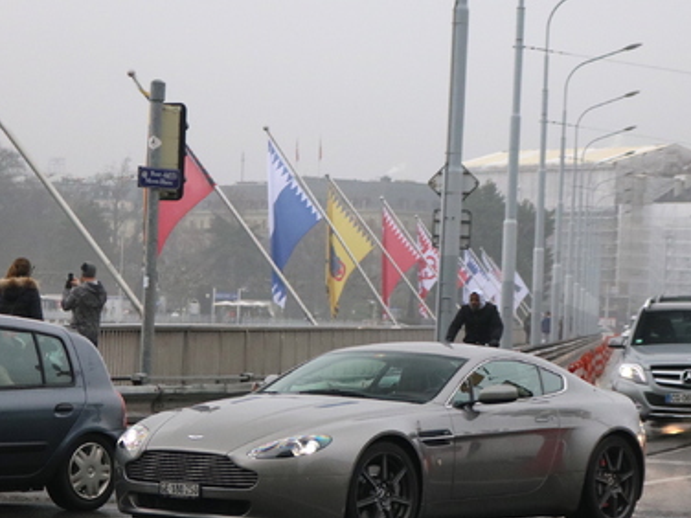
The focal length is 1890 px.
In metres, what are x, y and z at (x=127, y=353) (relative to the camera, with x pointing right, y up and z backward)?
(-3.10, -1.35, -26.87)

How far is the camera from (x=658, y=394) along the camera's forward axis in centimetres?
2428

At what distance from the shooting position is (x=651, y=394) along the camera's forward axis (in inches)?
959

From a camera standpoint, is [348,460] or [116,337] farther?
[116,337]

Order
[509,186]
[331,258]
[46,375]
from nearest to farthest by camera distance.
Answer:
[46,375], [509,186], [331,258]

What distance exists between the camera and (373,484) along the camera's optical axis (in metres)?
11.2

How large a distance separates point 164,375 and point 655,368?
7.24 meters

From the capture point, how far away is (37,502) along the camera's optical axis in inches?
549

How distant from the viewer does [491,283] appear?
7368 cm

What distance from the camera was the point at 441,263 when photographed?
26975 mm

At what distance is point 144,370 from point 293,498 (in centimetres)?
1120

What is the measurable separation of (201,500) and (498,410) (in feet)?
7.38

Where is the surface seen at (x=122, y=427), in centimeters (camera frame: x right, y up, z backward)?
(-158, -119, -1336)

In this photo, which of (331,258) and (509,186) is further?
(331,258)

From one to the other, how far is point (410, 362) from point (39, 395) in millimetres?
2562

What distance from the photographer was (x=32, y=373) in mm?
12893

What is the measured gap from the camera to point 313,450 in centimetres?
1089

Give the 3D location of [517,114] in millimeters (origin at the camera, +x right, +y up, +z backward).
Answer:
(3848, 3229, -42451)

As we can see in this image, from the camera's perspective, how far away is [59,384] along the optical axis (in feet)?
42.8

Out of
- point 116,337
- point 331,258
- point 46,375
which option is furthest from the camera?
point 331,258

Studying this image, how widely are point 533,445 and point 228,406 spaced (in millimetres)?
2104

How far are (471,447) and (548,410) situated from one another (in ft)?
3.14

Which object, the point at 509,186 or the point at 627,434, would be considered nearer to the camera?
the point at 627,434
